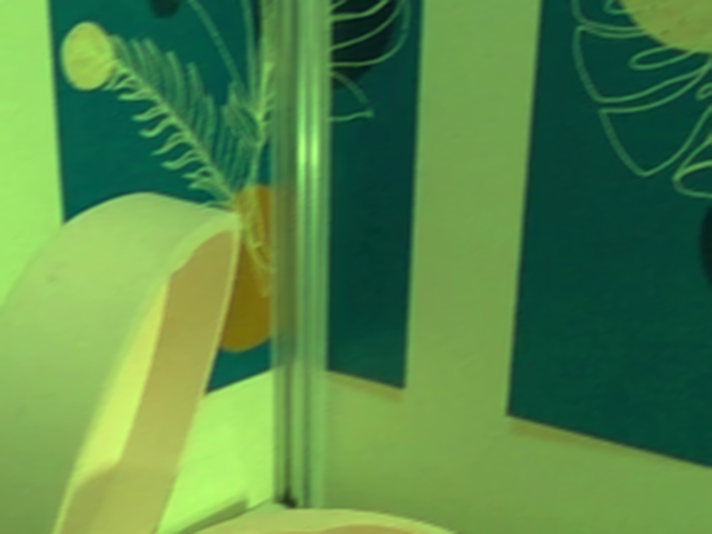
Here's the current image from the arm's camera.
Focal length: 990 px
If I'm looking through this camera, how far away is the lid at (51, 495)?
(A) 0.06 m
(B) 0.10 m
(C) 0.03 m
A
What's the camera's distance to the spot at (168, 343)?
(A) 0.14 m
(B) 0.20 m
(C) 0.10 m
C
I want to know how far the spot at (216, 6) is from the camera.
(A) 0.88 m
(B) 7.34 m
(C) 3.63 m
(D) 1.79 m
A
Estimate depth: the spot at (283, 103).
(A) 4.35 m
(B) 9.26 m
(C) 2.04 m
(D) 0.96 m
D
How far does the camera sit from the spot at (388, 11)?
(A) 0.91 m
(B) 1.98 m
A
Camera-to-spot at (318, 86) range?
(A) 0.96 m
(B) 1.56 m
A
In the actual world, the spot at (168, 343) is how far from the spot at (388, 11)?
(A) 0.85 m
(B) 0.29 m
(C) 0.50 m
A
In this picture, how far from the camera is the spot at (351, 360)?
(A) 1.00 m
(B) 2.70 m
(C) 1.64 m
A
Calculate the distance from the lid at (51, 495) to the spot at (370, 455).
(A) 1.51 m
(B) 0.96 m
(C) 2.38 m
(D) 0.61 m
B
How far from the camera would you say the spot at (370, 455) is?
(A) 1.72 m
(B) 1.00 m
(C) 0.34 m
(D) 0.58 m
B
